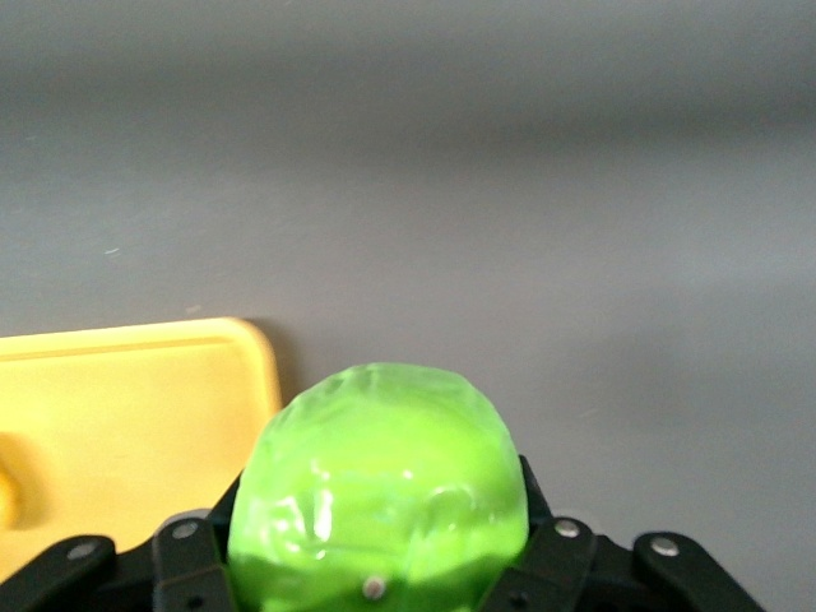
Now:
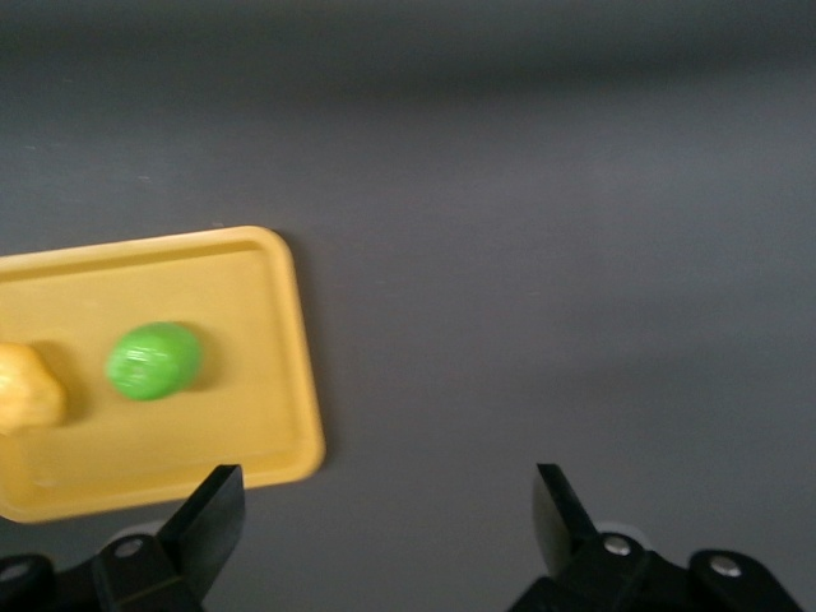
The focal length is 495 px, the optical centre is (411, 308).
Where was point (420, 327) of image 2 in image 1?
hidden
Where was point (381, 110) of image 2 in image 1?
[397, 174]
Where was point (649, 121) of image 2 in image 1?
[766, 191]
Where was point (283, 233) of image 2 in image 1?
[267, 325]
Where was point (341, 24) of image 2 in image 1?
[349, 67]
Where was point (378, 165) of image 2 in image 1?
[390, 243]
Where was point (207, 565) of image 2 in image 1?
on the gripper
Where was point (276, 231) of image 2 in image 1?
[257, 323]
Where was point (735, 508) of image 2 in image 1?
out of view
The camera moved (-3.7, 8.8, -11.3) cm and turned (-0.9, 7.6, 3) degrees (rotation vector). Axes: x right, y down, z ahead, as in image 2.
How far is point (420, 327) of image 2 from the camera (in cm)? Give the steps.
Match in image 1: hidden, so can't triangulate
Estimated depth ≈ 52.3 cm
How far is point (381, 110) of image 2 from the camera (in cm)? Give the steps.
Match in image 1: (397, 174)
Lens distortion: small
Without the rotation = (397, 174) rotated by (0.9, -7.6, -3) degrees = (323, 166)
Shift in x = 323 − 381 = -58 px
Pixels from centre = 323 − 411 = -88 px
Depth = (focal length × move right − pixels from centre × move ahead) ÷ shift = (495 × (-3.7) − (-88) × (-11.3)) ÷ (-58) = (-1831.5 − 994.4) ÷ (-58) = -2825.9 ÷ (-58) = 48.7 cm
